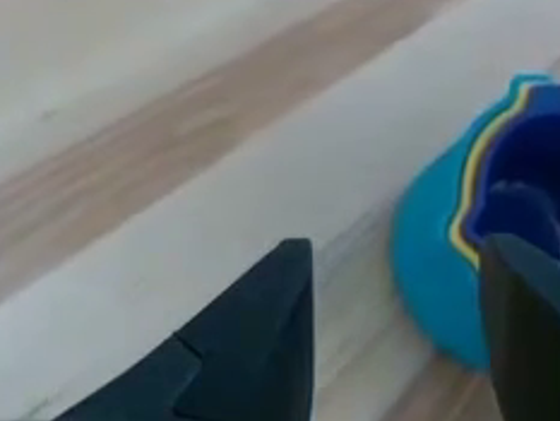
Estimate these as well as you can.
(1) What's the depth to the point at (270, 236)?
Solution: About 25.9 cm.
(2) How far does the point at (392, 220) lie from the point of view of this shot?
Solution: Close to 27.5 cm.
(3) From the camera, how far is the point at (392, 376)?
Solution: 25.8 cm from the camera.
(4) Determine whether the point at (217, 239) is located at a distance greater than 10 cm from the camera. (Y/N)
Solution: Y.
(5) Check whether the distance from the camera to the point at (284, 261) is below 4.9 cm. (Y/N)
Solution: N.
